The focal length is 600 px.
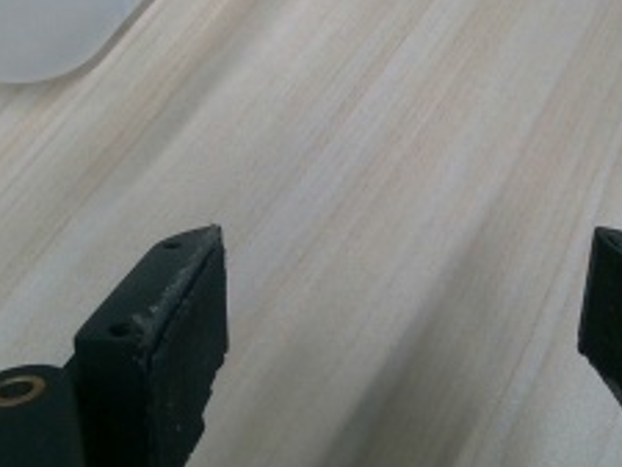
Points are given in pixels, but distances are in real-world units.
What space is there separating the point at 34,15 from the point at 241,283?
0.238ft

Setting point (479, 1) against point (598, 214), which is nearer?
point (598, 214)

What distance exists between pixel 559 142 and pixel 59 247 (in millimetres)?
125

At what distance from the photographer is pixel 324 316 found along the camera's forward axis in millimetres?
135

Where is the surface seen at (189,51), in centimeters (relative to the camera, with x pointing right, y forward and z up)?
(-3.1, 15.9, 4.8)

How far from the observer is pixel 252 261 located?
0.456 feet

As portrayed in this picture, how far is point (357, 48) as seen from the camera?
160 millimetres

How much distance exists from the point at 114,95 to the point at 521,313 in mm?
113

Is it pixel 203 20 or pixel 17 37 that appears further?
pixel 203 20

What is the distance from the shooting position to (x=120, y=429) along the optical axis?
0.226 feet

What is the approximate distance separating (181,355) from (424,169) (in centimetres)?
9.0

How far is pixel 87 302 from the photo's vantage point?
0.135 m

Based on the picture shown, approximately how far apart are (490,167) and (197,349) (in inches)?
3.75

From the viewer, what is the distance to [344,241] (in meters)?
0.141

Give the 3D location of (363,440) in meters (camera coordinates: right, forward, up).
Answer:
(0.011, 0.125, -0.044)

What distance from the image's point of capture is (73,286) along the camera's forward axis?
0.136 metres

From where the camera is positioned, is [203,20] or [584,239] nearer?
[584,239]

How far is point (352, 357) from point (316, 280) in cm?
1.9

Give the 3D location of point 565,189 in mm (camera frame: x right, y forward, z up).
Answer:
(64, 146, 11)

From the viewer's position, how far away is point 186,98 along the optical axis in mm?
154

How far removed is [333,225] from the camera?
0.142 meters
